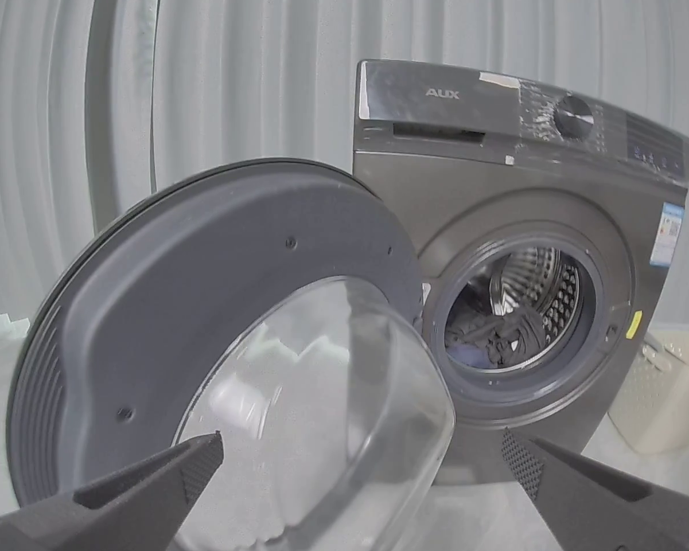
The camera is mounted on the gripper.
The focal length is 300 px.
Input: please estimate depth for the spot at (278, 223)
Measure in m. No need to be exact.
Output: 0.17 m.
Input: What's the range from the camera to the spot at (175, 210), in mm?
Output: It's about 134 mm away.
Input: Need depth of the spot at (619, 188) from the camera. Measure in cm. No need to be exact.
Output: Roughly 34 cm.
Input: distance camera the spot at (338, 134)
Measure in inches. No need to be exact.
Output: Somewhere near 34 in.
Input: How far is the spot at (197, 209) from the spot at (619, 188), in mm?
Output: Around 534 mm.
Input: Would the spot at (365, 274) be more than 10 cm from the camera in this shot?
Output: Yes
